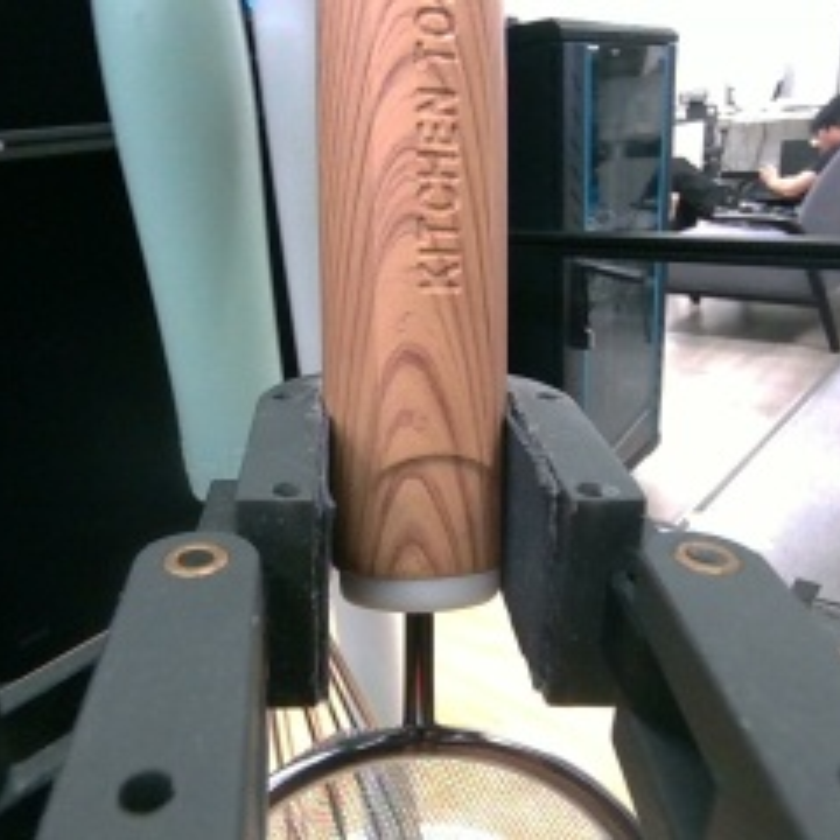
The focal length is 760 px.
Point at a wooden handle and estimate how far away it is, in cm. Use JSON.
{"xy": [411, 92], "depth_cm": 8.8}
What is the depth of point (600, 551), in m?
0.08
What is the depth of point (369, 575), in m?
0.09
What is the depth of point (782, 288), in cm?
287.5
